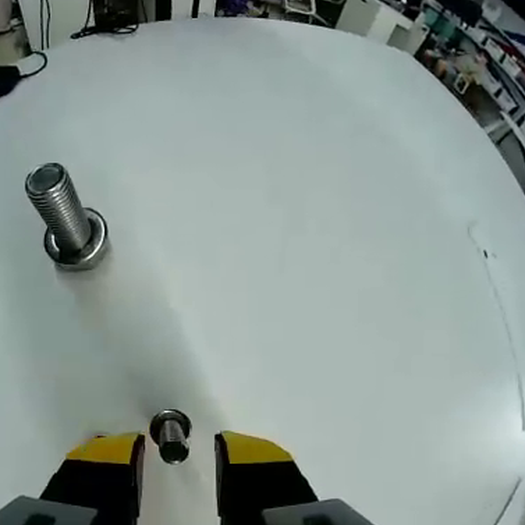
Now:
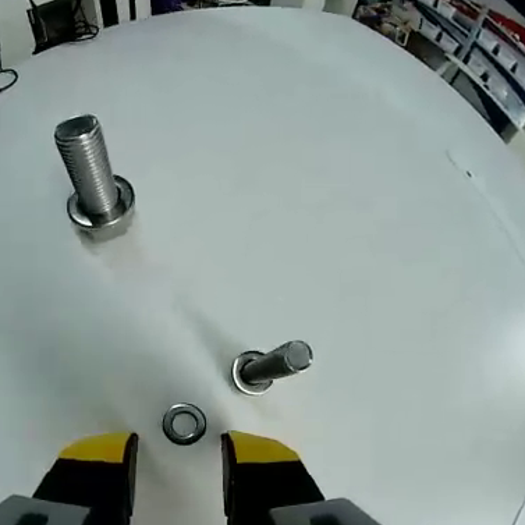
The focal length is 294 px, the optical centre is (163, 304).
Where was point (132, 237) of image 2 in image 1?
[107, 267]
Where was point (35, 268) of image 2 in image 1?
[15, 278]
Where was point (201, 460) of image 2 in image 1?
hidden
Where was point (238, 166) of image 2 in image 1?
[226, 213]
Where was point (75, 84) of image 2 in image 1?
[98, 85]
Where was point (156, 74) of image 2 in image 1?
[179, 89]
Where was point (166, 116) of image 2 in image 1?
[172, 141]
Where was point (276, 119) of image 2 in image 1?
[286, 163]
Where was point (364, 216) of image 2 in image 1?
[344, 289]
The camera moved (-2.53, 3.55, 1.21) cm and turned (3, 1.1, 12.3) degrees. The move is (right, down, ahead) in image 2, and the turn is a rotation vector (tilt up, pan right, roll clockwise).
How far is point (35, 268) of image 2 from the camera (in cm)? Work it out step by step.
Match in image 1: (15, 278)
Lens distortion: too large to triangulate
Depth by eye ≈ 16.1 cm
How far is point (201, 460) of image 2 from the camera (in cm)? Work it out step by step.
Match in image 1: hidden, so can't triangulate
Depth by eye ≈ 12.7 cm
